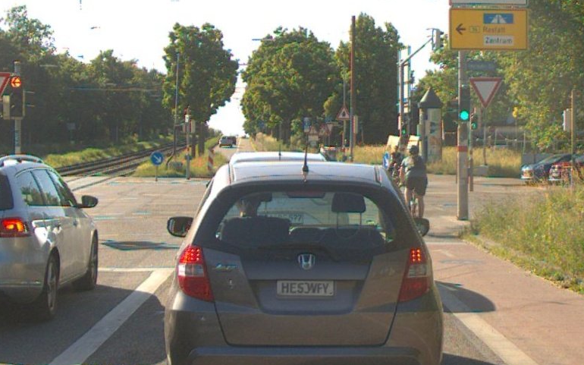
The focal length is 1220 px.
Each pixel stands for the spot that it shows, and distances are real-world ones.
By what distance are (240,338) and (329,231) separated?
1.43 metres

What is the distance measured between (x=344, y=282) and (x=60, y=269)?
18.8 feet

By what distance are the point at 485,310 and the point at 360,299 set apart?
6211 millimetres

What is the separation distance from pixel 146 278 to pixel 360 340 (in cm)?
903

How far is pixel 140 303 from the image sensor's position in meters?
13.1

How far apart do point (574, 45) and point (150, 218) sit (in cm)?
5021

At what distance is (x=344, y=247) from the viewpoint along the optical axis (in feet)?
27.4

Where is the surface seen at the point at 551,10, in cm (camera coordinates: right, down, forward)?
(1586, -1005, 7437)

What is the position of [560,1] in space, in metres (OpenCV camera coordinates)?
(17.10, -10.96, 77.53)

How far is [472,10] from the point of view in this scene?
97.7ft

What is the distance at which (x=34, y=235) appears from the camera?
11022 mm

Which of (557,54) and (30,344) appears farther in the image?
(557,54)

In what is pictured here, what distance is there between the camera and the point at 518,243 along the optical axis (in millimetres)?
19332

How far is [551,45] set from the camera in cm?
7450

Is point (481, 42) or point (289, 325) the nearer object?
point (289, 325)

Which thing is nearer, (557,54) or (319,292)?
(319,292)

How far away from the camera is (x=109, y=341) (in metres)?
10.3

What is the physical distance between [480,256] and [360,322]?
12880 millimetres

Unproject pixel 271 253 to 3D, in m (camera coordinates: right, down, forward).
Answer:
(-0.14, 0.46, 8.41)

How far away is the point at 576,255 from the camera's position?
50.2 feet

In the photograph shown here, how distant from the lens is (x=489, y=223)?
22273 mm

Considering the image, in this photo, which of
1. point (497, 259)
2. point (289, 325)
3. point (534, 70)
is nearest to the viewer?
point (289, 325)

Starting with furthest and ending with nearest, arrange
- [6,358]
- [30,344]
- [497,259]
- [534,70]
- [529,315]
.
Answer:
[534,70] > [497,259] > [529,315] > [30,344] > [6,358]
